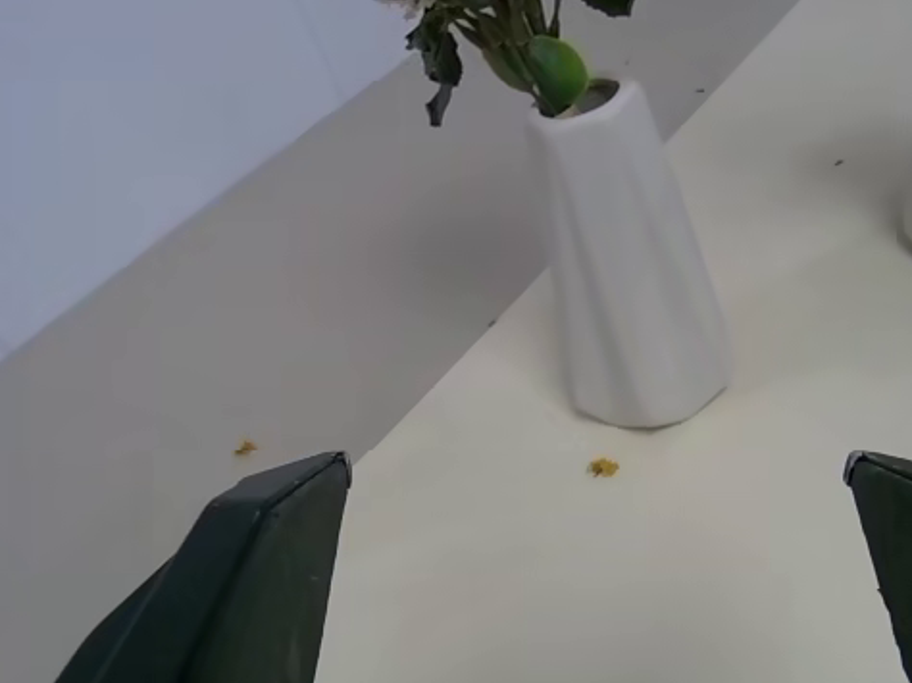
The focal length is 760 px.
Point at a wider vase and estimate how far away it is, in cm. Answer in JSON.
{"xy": [645, 343], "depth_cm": 31.7}
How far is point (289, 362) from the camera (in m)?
0.472
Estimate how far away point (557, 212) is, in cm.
28.5
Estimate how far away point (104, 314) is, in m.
0.601
